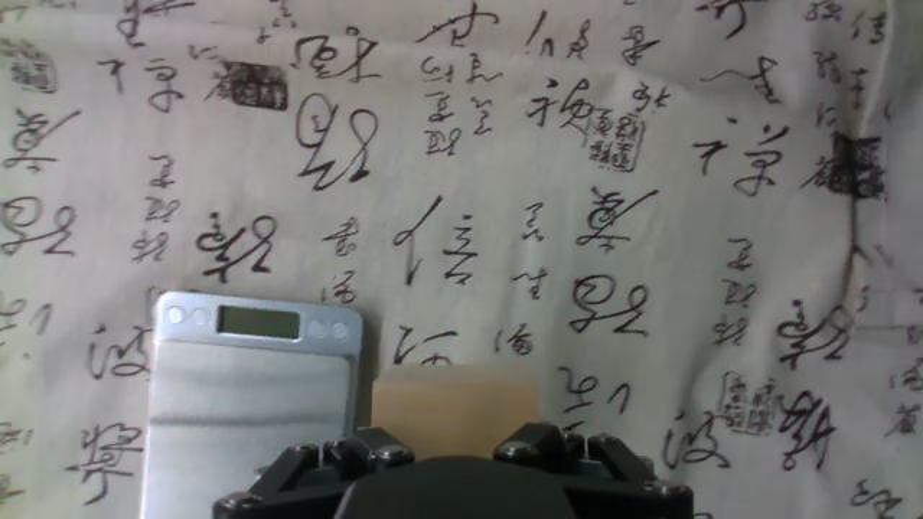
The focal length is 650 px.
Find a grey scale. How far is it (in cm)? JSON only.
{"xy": [248, 389], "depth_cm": 33.4}
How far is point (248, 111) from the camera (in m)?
0.345
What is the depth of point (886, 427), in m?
0.342
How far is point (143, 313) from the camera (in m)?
0.345
